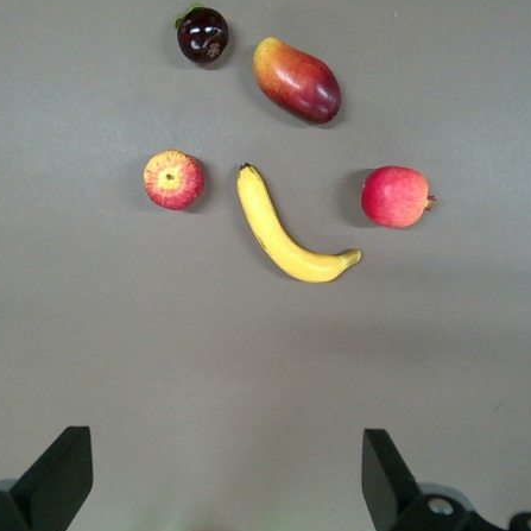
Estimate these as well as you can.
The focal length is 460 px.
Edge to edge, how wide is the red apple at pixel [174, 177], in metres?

Something like 0.070 m.

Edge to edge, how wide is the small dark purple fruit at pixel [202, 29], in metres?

Something like 0.060 m.

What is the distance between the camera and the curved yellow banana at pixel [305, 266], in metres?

0.585 m or so.

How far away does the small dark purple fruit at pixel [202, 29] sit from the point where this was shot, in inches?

It's about 20.7 in away.

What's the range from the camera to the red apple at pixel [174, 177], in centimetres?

I'd estimate 54.4 cm.

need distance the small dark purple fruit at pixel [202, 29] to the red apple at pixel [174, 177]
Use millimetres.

That's roughly 172 mm.

